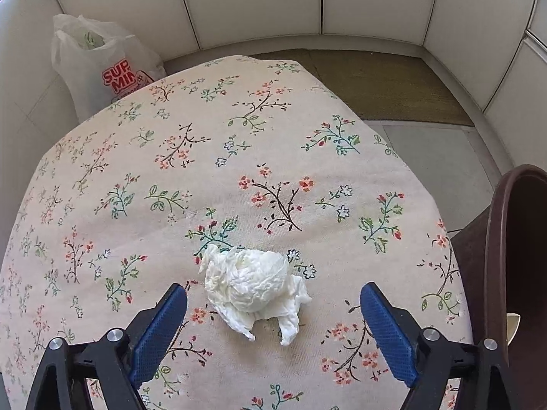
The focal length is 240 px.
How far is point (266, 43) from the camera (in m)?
0.637
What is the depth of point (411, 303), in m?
0.134
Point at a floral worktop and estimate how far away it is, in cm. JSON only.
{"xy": [237, 165], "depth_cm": 18.7}
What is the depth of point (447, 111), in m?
0.538
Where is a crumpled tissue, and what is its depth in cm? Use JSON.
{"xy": [254, 290], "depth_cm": 12.1}
